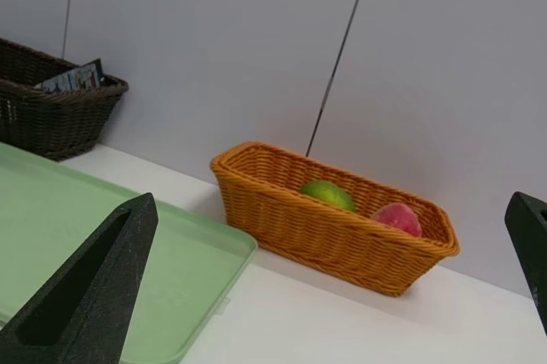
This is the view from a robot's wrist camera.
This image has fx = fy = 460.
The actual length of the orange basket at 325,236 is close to 254 millimeters.
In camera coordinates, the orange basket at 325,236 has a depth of 505 millimeters.
